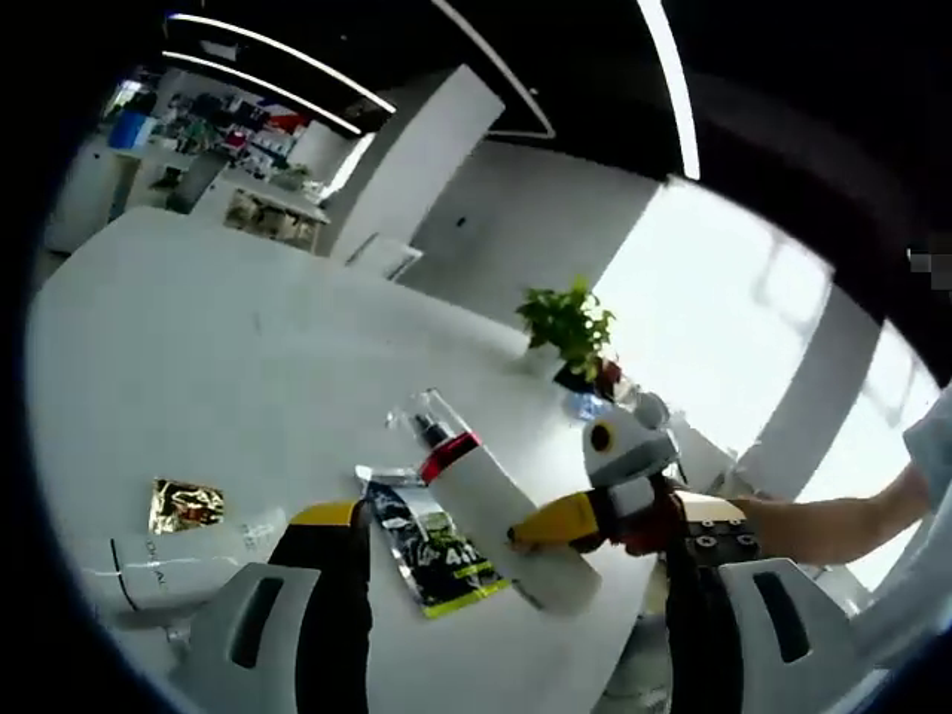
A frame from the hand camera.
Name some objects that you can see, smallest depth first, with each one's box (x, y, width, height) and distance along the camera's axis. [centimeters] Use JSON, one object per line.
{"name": "white cylindrical bottle", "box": [399, 390, 202, 224], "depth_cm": 16.5}
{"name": "black snack pouch", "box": [364, 480, 145, 137], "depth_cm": 22.2}
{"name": "green potted plant", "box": [516, 277, 98, 105], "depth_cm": 101.1}

